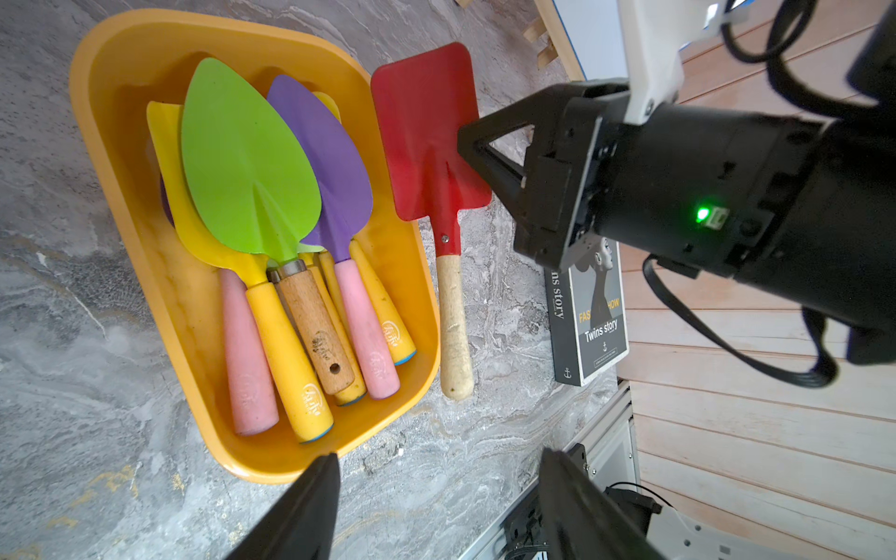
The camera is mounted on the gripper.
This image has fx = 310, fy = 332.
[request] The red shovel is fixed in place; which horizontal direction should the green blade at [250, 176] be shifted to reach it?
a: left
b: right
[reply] b
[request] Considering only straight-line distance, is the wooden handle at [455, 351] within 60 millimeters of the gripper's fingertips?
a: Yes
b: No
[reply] b
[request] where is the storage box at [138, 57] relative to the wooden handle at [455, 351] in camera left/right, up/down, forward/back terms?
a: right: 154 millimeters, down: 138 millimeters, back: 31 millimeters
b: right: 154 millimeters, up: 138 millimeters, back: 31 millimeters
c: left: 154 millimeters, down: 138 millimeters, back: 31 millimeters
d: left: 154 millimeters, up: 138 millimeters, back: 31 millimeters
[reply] d
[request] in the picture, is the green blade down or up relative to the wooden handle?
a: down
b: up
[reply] b
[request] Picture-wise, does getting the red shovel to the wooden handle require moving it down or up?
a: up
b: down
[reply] b
